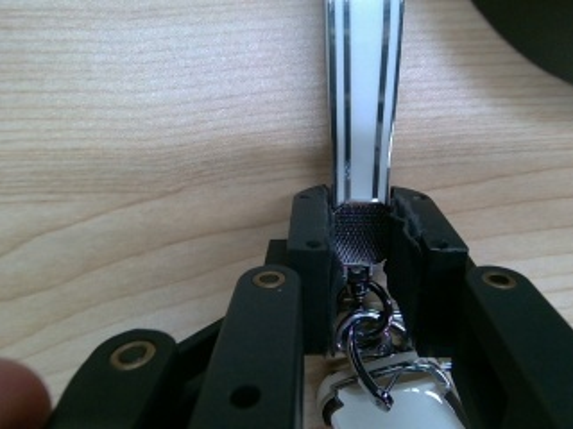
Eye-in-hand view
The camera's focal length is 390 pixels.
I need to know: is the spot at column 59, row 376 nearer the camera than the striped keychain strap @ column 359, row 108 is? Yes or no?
No.
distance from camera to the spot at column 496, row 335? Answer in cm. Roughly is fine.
6 centimeters.
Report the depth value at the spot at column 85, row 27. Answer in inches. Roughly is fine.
4 inches.
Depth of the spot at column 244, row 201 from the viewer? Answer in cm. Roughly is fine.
11 centimeters.
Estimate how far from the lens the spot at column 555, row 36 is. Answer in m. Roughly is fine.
0.09 meters.
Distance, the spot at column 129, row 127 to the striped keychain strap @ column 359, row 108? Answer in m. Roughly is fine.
0.06 meters.
